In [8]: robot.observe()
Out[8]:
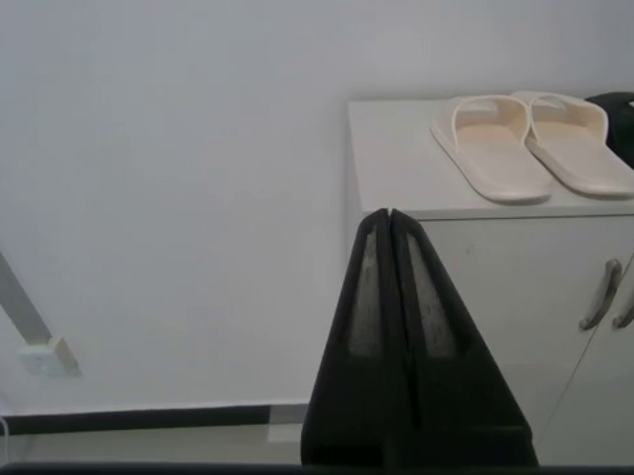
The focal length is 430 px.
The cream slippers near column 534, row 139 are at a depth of 33.8 cm.
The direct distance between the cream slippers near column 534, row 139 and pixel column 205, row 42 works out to 32.6 cm.
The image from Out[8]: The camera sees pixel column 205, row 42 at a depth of 43.7 cm.
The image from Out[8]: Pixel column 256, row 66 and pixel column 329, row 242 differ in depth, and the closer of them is pixel column 256, row 66.
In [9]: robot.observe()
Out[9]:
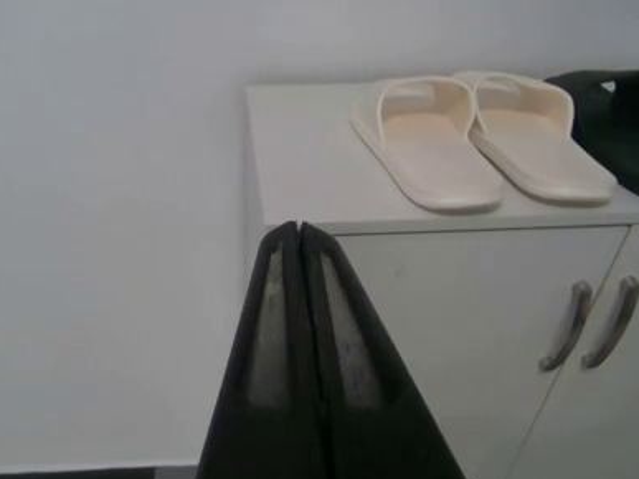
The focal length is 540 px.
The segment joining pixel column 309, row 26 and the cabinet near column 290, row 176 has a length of 19.7 cm.
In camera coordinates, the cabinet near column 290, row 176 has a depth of 31.9 cm.
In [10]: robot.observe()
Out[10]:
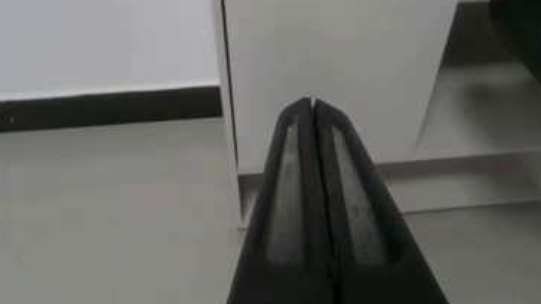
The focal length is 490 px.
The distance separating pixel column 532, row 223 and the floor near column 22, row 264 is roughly 64.0 cm.
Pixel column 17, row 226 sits 59.9 cm from the camera.
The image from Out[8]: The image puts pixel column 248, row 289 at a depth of 61.2 cm.
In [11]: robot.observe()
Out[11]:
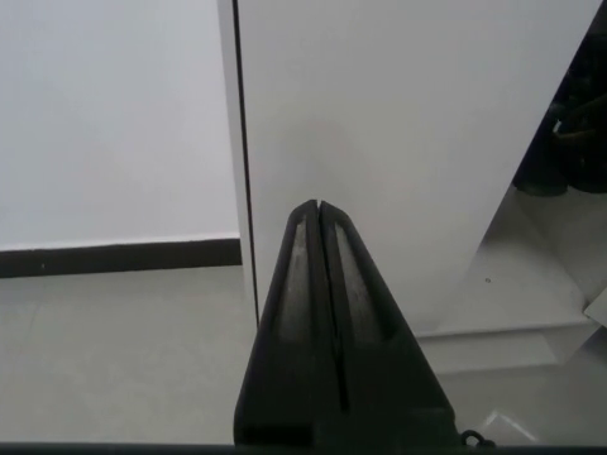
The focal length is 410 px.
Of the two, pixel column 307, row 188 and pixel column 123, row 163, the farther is pixel column 123, row 163.
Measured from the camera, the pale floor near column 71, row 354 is 51.4 cm away.
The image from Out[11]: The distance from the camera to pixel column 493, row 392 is 53.1 cm.
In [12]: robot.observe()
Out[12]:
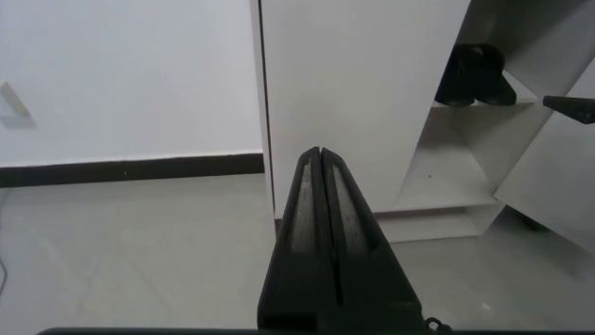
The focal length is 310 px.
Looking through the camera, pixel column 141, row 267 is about 53.2 cm away.
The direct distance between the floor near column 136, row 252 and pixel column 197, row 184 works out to 17.5 cm.
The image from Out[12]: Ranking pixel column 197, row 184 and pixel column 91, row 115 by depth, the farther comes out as pixel column 197, row 184.
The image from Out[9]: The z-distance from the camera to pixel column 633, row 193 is 34.4 cm.
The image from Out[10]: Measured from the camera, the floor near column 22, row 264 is 56.8 cm away.
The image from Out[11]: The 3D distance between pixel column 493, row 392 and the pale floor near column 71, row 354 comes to 54.9 cm.
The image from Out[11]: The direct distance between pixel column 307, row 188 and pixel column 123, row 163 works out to 30.8 cm.
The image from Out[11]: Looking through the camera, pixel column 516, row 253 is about 53.0 cm away.
